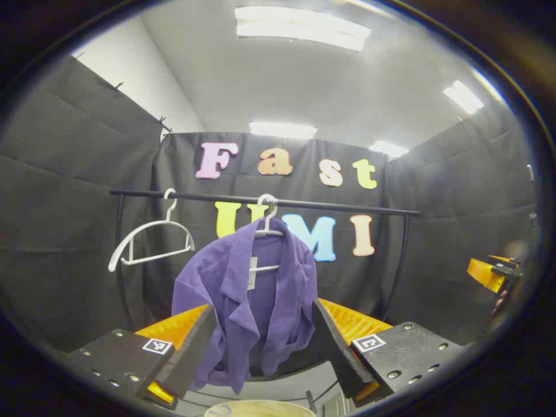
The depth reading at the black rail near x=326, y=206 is 46 cm.
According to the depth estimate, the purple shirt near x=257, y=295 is 43 cm from the camera.
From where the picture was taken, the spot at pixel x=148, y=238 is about 93 cm away.
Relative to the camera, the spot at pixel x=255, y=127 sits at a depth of 272 cm.
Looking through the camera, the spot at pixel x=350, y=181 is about 108 cm away.
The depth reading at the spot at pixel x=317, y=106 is 223 cm.
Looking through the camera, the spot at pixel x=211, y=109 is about 231 cm away.
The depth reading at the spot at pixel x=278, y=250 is 46 cm.
